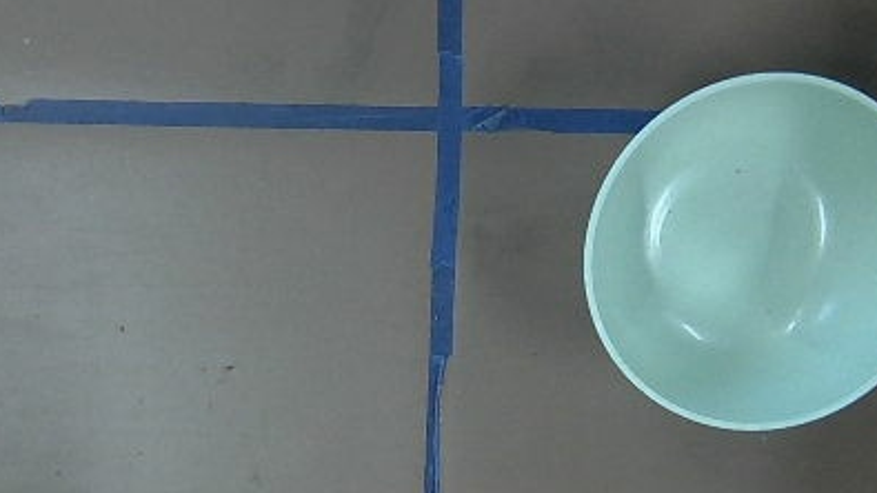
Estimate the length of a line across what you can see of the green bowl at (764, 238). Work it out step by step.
Real size ~ 13.3 cm
Opposite edges: (764, 74), (764, 429)
Size in pixels = 429 - 74 = 355 px
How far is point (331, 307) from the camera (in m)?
0.448
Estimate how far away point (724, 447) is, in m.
0.461
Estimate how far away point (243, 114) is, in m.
0.430
